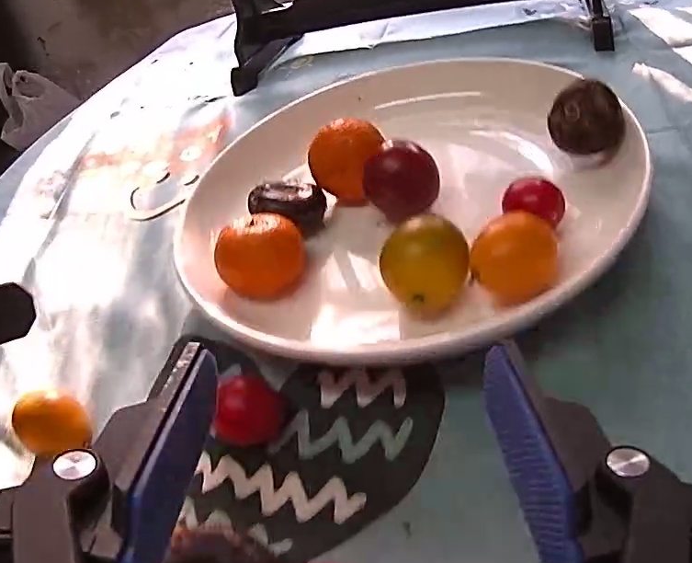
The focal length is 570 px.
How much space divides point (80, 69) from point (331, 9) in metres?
1.265

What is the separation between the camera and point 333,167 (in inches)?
12.10

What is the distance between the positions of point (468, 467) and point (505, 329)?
5.2 centimetres

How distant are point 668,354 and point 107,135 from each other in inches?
20.08

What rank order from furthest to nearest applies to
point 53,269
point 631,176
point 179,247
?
point 53,269 > point 179,247 > point 631,176

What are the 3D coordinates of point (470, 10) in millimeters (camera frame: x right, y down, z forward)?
(131, -278, 529)

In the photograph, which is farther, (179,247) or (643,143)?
(179,247)

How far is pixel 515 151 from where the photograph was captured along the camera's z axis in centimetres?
31.8

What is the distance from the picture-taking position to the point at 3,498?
0.232ft

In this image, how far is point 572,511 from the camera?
6.6 cm

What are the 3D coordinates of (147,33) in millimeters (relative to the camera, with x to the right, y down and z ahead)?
(-527, -636, 1317)

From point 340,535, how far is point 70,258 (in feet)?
0.972

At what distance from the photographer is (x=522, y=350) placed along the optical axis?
224mm

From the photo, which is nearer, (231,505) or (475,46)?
(231,505)

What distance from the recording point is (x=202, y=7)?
4.028 feet

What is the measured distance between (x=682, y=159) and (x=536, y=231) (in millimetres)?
125

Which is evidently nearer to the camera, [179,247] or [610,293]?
[610,293]

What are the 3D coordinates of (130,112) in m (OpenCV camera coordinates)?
(-0.233, -0.176, 0.559)

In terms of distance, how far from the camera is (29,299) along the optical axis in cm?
16.7

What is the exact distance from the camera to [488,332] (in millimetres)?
197

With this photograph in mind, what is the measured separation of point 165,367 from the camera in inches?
11.07

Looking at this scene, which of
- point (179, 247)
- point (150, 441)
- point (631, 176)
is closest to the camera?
point (150, 441)

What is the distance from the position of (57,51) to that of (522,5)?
4.774 ft
